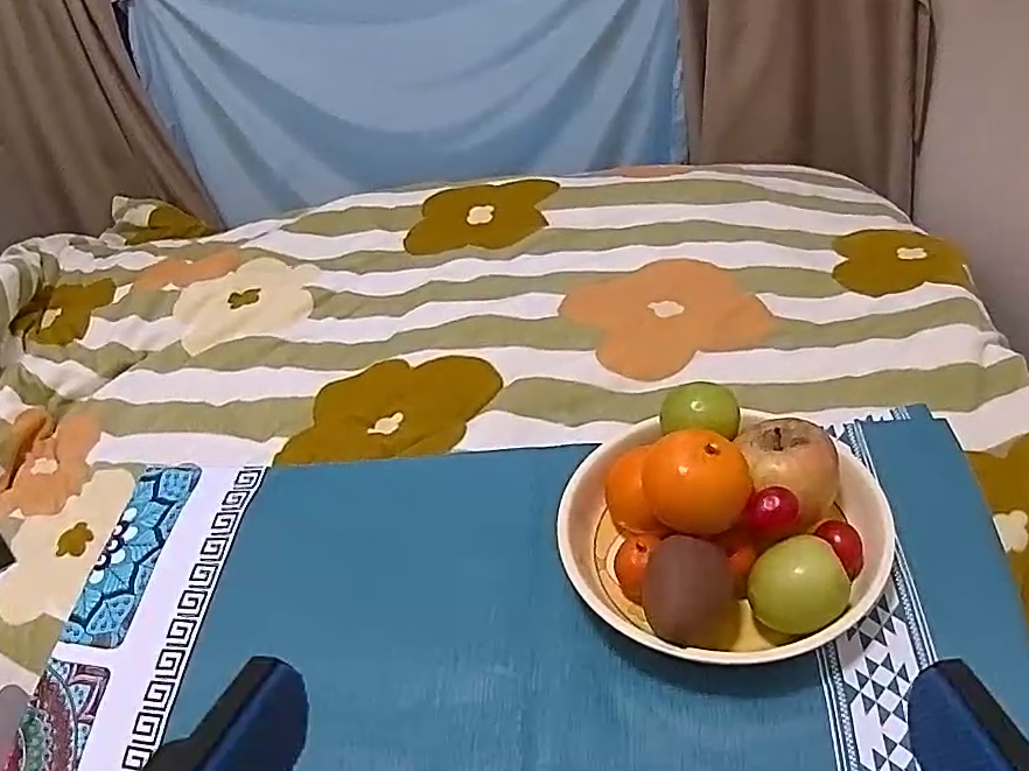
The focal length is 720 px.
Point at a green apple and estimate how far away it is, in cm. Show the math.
Location: (798, 580)
Edges: (752, 608), (841, 565)
Span in pixels = sqrt((841 - 752)^2 + (608 - 565)^2) = 99 px
Real span ≈ 5.2 cm
Distance = focal length * real span / span in pixels = 720 * 5.2 / 99 = 37.8 cm
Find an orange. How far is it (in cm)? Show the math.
Location: (694, 479)
Edges: (647, 457), (743, 505)
Span in pixels = sqrt((743 - 647)^2 + (505 - 457)^2) = 107 px
Real span ≈ 5.8 cm
Distance = focal length * real span / span in pixels = 720 * 5.8 / 107 = 39.0 cm
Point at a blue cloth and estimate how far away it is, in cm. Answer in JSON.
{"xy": [513, 42], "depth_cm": 139.2}
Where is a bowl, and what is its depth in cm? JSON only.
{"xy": [585, 532], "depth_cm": 43.5}
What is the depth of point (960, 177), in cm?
119.1
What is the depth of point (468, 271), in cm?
109.8
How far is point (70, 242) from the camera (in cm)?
124.8
